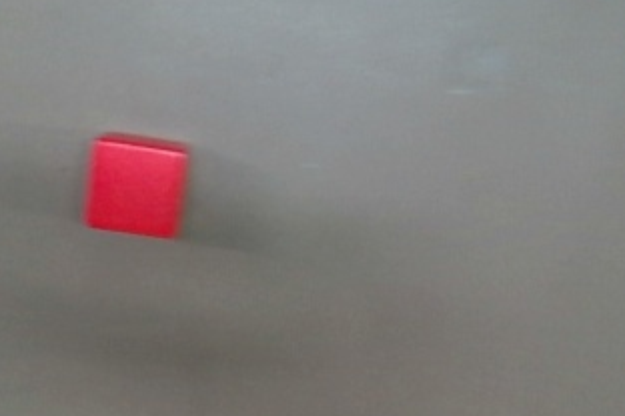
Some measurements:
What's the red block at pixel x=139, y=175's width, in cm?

~5.2 centimetres.

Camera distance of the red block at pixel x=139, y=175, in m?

~0.423 metres.

